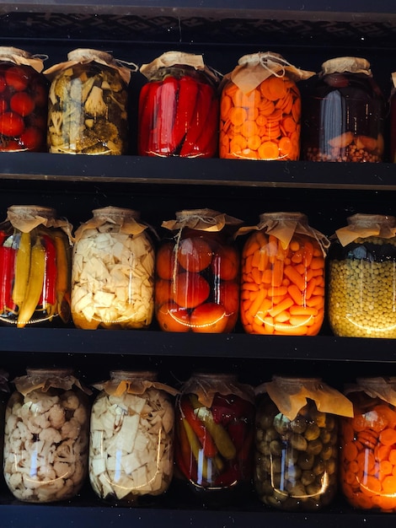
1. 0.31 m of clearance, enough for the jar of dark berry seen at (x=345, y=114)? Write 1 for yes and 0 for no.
1
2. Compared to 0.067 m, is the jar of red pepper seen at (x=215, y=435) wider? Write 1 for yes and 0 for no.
1
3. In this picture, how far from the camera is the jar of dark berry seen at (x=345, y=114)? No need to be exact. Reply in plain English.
The camera is 1.8 m from the jar of dark berry seen at (x=345, y=114).
